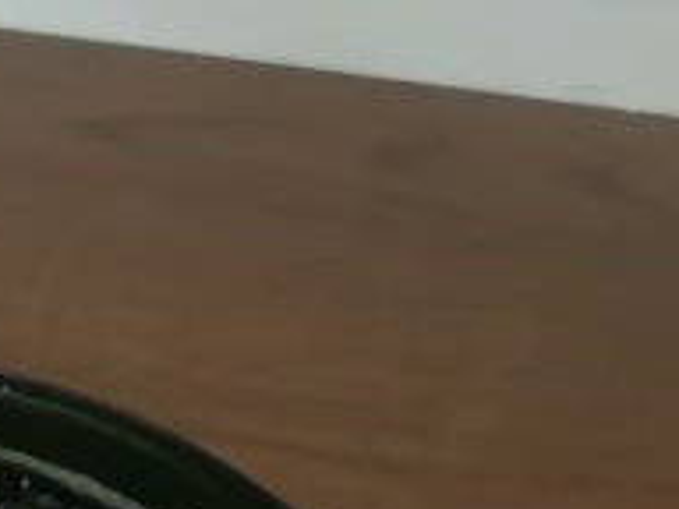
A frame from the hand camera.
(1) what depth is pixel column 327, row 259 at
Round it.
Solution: Maybe 19 inches.
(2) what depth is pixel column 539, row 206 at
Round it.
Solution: Maybe 21 inches.
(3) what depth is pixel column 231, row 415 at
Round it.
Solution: Maybe 15 inches.
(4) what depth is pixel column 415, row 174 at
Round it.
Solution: Maybe 21 inches.
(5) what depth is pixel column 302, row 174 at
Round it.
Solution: Maybe 21 inches.
